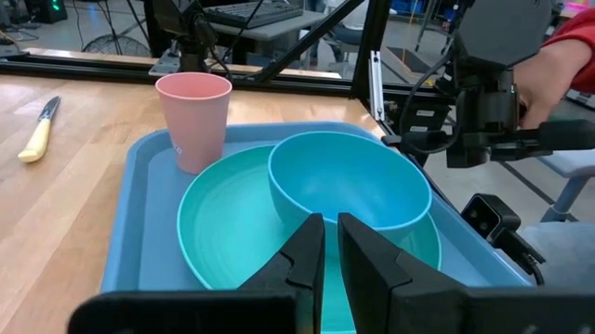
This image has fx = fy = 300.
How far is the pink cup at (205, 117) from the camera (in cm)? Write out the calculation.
True span ≈ 6.9 cm
Opposite edges: (168, 128), (227, 112)
Span in the image = √((227 - 168)² + (128 - 112)²) = 61 px
Distance from the camera = focal length · true span / span in the image = 300 · 6.9 / 61 = 33.9 cm
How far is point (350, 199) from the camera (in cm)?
32.4
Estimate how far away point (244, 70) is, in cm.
71.4
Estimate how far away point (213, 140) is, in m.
0.357
